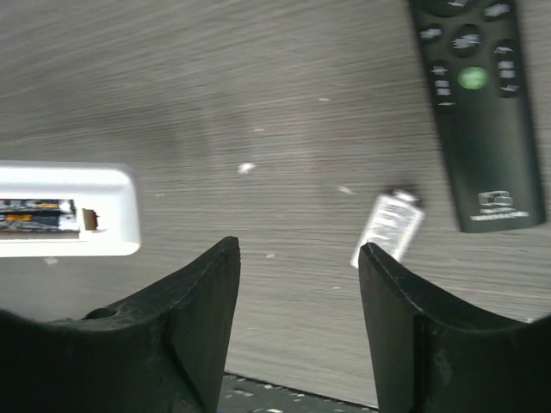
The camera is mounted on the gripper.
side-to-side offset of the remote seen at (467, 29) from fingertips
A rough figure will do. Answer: 7 centimetres to the right to line up with the remote seen at (467, 29).
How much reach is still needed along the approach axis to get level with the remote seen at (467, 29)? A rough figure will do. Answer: Something like 6 centimetres.
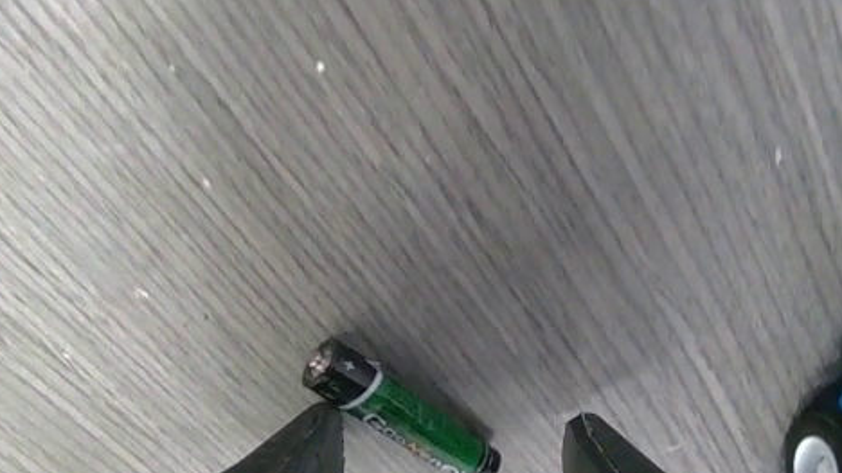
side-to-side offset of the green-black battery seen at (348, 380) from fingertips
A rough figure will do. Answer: 2 centimetres to the left to line up with the green-black battery.
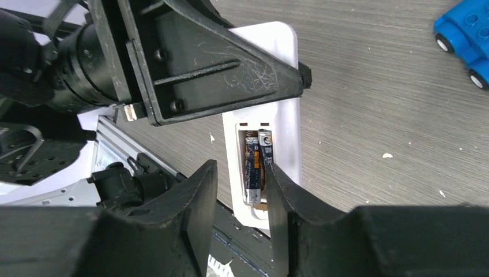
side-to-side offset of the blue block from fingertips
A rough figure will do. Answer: 20 centimetres to the right to line up with the blue block.
